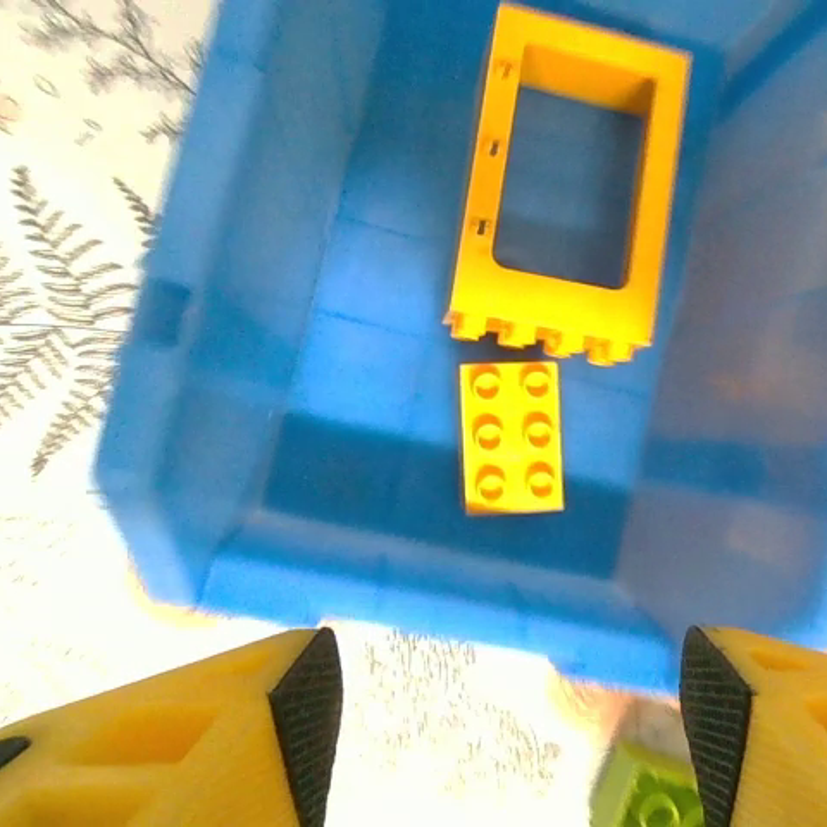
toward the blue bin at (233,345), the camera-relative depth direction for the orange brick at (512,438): closer
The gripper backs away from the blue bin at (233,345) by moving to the right.
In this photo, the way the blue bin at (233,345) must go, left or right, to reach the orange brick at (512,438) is right.
